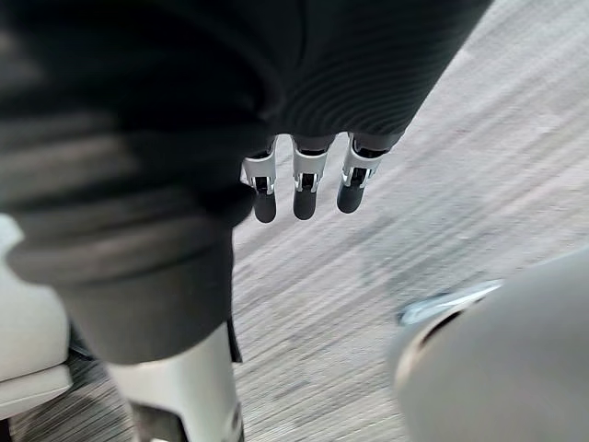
Camera distance of the spot at (474, 37)? -> approx. 20.0 inches
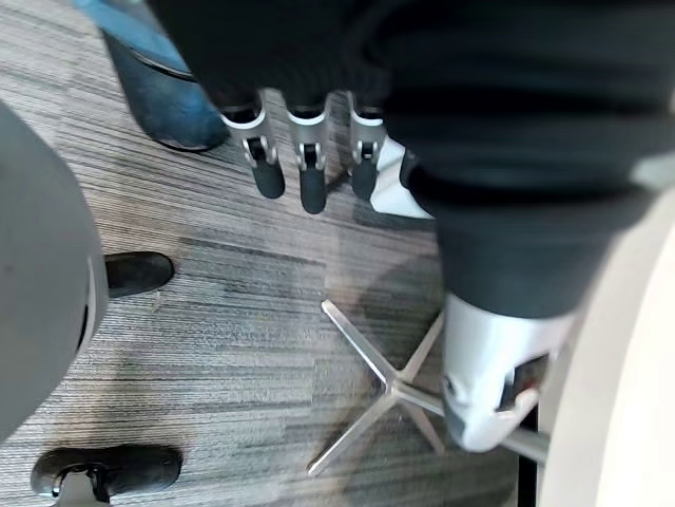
Camera distance of the spot at (177, 362)? -> approx. 20.8 inches
